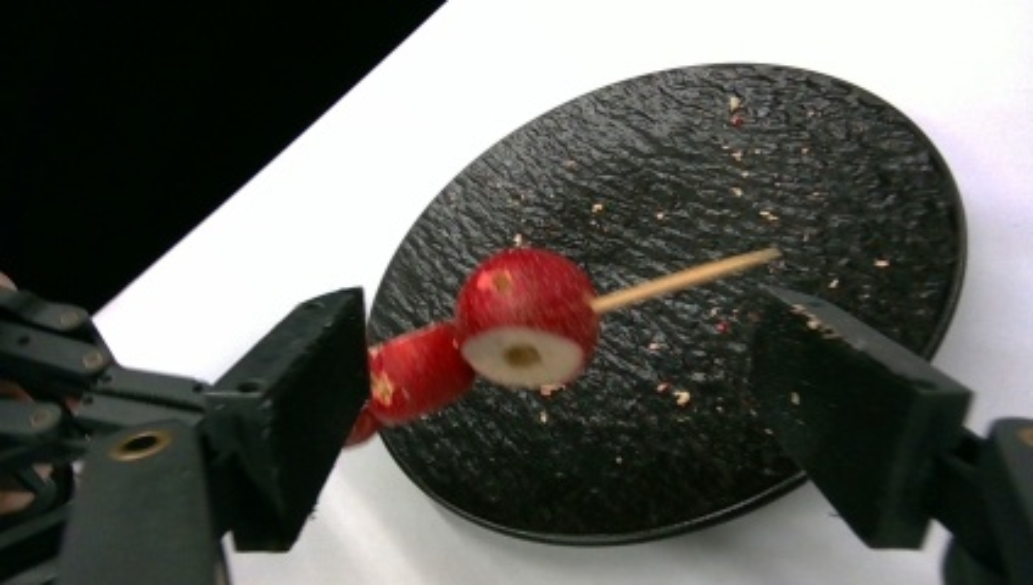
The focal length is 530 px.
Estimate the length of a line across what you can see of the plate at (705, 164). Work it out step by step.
Actual size ≈ 19.1 cm
Edge pixels: (449, 506), (870, 92)
Size in the image = √((870 - 449)² + (506 - 92)²) = 590 px
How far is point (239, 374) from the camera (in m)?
0.07
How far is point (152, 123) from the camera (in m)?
0.80
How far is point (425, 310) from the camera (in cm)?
22.7
